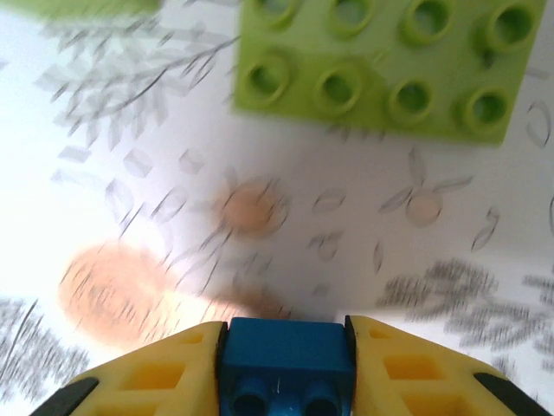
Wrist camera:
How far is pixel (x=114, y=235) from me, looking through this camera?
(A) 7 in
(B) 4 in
B
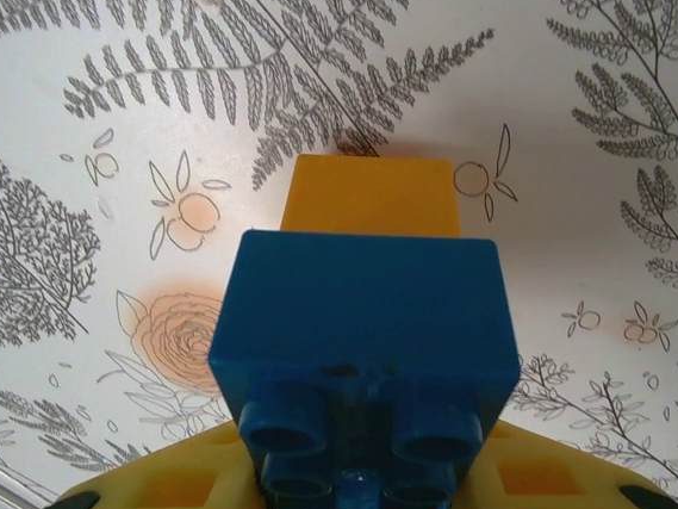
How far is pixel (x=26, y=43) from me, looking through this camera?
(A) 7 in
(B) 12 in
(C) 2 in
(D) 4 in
D
